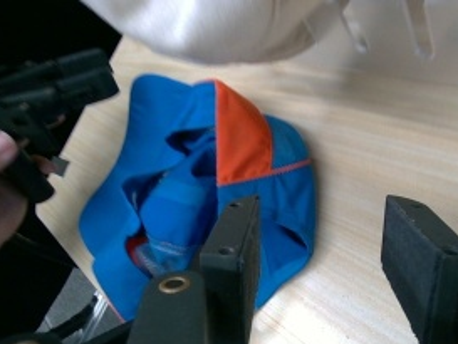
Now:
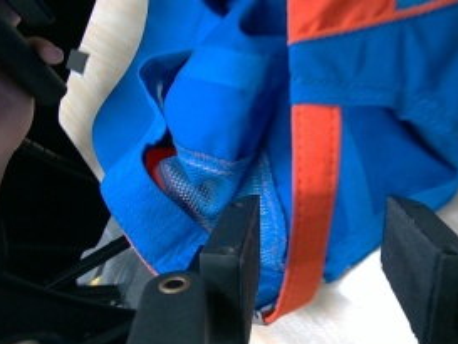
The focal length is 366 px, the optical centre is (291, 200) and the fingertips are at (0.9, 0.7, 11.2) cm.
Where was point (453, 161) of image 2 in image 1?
[306, 244]
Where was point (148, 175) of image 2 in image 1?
[128, 256]
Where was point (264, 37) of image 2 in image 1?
[205, 177]
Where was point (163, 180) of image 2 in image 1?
[138, 260]
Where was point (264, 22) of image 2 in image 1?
[205, 168]
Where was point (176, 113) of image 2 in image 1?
[150, 217]
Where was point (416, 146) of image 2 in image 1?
[287, 236]
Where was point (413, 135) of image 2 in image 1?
[285, 231]
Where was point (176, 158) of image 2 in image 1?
[148, 245]
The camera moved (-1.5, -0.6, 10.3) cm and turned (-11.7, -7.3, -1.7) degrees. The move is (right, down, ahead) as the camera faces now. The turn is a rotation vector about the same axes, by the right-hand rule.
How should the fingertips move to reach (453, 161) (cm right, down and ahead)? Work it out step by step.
Match in image 1: (306, 244)
Lens distortion: small
Corrected for the turn = (306, 244) rotated by (11.7, 7.3, 1.7) degrees = (353, 170)
Shift in x = 353 − 453 = -100 px
Pixels from centre = 353 − 291 = 62 px
Depth = (focal length × move right − pixels from centre × move ahead) / shift = (366 × (-1.5) − 62 × 10.3) / (-100) = (-549 − 638.6) / (-100) = -1187.6 / (-100) = 11.9 cm
Right of the camera = (x − centre x) × depth / focal length = (453 − 291) × 11.9 / 366 = 5.3 cm
Down from the camera = (y − centre y) × depth / focal length = (161 − 200) × 11.9 / 366 = -1.3 cm
Offset = (right, down, depth) − fingertips = (5.3, -1.3, 11.9) − (0.9, 0.7, 11.2) = (4.4, -2.0, 0.7) cm
Between the fingers? maybe
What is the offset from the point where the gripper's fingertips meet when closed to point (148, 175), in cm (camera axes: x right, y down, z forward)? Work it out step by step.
Match in image 1: (128, 256)
Lens distortion: small
Corrected for the turn = (128, 256) rotated by (11.7, 7.3, 1.7) degrees = (182, 176)
Shift in x = 182 − 148 = 34 px
Pixels from centre = 182 − 291 = -109 px
Depth = (focal length × move right − pixels from centre × move ahead) / shift = (366 × (-1.5) − (-109) × 10.3) / 34 = (-549 − (-1122.7)) / 34 = 573.7 / 34 = 16.9 cm
Right of the camera = (x − centre x) × depth / focal length = (148 − 291) × 16.9 / 366 = -6.6 cm
Down from the camera = (y − centre y) × depth / focal length = (175 − 200) × 16.9 / 366 = -1.2 cm
Offset = (right, down, depth) − fingertips = (-6.6, -1.2, 16.9) − (0.9, 0.7, 11.2) = (-7.5, -1.9, 5.7) cm
Between the fingers? no
